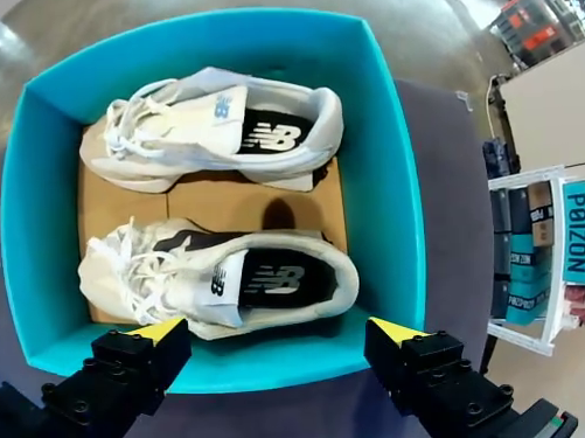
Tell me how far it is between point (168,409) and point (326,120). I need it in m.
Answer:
0.408
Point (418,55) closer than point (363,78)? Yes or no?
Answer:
no
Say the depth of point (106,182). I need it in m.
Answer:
0.248
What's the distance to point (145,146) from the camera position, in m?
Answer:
0.169
